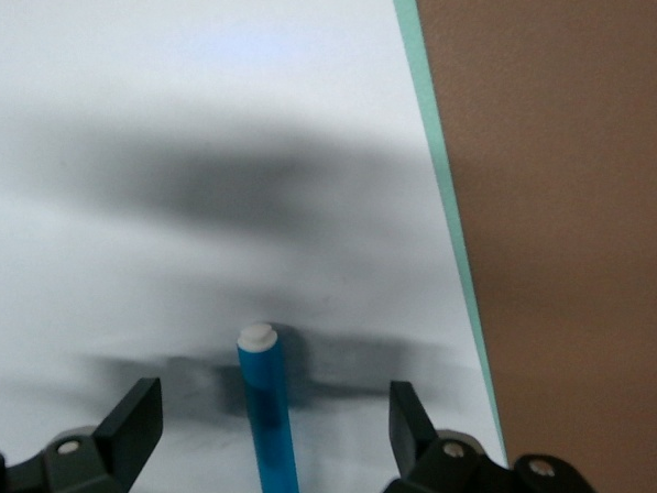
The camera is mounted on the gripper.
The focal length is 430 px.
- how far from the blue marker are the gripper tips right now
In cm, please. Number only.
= 0.9
